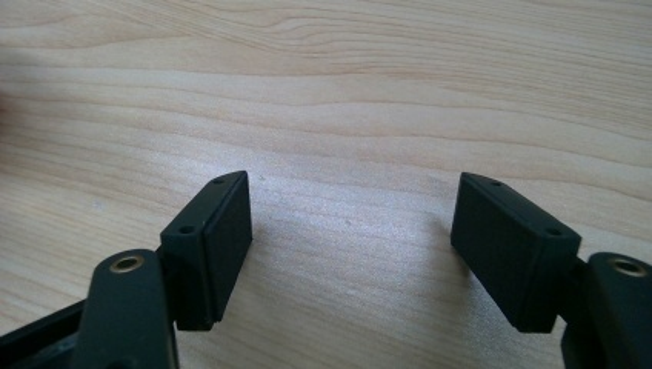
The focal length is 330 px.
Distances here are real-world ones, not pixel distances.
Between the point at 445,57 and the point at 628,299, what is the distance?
4.70 inches

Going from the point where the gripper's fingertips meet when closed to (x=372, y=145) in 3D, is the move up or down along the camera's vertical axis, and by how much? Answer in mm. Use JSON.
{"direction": "up", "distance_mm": 23}

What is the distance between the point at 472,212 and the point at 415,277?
29 mm

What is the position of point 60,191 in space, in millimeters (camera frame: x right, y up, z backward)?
(-90, -2, -113)

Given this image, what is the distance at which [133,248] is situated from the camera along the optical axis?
0.104 m

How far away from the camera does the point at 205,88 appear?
0.135 meters

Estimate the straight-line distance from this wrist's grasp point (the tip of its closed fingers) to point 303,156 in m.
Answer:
0.026

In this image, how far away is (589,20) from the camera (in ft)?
0.511

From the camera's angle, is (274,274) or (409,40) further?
(409,40)

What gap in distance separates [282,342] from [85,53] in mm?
147

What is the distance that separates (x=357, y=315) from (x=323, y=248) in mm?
22

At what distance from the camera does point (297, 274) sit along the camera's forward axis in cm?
10.0

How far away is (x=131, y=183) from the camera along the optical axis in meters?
0.114

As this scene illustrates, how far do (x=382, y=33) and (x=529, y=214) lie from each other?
0.378 ft

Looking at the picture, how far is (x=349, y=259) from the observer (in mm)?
102

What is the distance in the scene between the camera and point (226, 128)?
125mm

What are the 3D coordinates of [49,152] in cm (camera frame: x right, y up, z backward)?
(-10.0, 1.2, -12.0)

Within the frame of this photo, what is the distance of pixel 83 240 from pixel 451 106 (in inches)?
5.40

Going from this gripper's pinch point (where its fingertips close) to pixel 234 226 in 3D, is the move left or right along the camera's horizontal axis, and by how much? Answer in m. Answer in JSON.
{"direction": "left", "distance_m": 0.031}

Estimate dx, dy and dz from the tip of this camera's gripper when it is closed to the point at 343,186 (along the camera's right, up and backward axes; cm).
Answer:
(-0.3, 0.8, -0.1)

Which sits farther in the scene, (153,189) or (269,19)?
(269,19)

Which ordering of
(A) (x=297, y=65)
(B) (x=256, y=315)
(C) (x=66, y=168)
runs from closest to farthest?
(B) (x=256, y=315)
(C) (x=66, y=168)
(A) (x=297, y=65)

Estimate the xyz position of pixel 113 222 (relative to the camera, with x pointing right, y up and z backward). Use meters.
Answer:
(-0.069, -0.012, -0.108)

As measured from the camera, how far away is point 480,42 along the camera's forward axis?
0.148 m

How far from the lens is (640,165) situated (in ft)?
0.387

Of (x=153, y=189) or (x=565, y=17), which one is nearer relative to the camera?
(x=153, y=189)

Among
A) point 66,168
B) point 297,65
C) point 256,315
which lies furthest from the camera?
point 297,65
